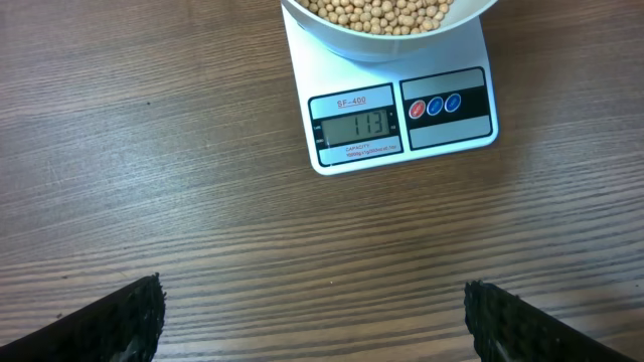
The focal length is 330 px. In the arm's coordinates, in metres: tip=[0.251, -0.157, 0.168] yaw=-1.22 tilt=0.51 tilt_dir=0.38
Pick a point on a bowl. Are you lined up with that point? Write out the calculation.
Bowl: at (363, 46)
Where the gripper would land: (325, 234)
Offset right in the picture ≈ 0.022 m
Offset up in the picture ≈ 0.119 m
Picture right, in the arm's axes = (cos(yaw), sin(yaw)) = (cos(-1.22), sin(-1.22)) = (0.344, -0.939)
Picture up, in the arm's axes = (-sin(yaw), cos(yaw)) = (0.939, 0.344)
Move = offset right * picture right + offset up * picture up = 0.022 * (0.344, -0.939) + 0.119 * (0.939, 0.344) = (0.119, 0.020) m
Target = tip + move = (0.251, -0.157) + (0.119, 0.020) = (0.370, -0.137) m
Distance to move = sqrt(0.119^2 + 0.020^2) = 0.121 m
Lined up (within 0.02 m)? 0.121 >= 0.02, so no
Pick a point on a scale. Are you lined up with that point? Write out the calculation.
Scale: at (404, 110)
Where the gripper would land: (325, 234)
Offset right in the picture ≈ 0.061 m
Offset up in the picture ≈ 0.100 m
Picture right, in the arm's axes = (cos(yaw), sin(yaw)) = (cos(-1.22), sin(-1.22)) = (0.344, -0.939)
Picture up, in the arm's axes = (-sin(yaw), cos(yaw)) = (0.939, 0.344)
Move = offset right * picture right + offset up * picture up = 0.061 * (0.344, -0.939) + 0.100 * (0.939, 0.344) = (0.115, -0.023) m
Target = tip + move = (0.251, -0.157) + (0.115, -0.023) = (0.366, -0.180) m
Distance to move = sqrt(0.115^2 + (-0.023)^2) = 0.117 m
Lined up (within 0.02 m)? 0.117 >= 0.02, so no
